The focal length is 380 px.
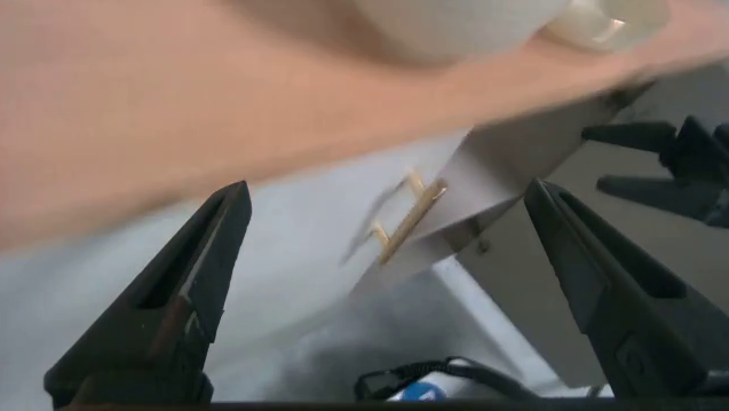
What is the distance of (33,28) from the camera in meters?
0.169

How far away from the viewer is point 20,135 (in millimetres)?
138

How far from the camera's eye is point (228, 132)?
0.542ft

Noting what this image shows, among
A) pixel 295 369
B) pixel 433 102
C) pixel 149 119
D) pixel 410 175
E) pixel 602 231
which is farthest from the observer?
pixel 295 369

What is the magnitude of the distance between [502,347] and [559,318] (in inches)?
11.19

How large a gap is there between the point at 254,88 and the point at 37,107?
0.285 ft

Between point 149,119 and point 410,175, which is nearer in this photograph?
point 149,119

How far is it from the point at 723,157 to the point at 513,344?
2.844 ft

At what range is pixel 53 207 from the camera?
0.414 ft

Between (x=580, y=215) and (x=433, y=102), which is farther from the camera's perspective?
(x=433, y=102)

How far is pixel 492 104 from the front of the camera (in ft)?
0.772

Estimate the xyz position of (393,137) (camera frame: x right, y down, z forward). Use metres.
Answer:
(0.015, -0.036, 0.200)

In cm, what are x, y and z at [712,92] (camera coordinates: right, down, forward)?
(41.8, -13.6, 44.8)

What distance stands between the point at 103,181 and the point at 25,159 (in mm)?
27

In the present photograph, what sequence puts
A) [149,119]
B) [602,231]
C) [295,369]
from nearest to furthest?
[602,231]
[149,119]
[295,369]

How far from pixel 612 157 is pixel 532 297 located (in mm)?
372

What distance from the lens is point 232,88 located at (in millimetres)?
181

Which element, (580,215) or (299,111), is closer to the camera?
(580,215)

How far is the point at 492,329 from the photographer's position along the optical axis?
1042 millimetres

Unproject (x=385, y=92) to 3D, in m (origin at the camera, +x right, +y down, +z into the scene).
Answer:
(0.011, -0.064, 0.212)

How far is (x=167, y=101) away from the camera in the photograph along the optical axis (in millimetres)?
166

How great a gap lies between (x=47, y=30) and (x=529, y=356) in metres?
1.167

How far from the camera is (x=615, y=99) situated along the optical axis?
0.535m
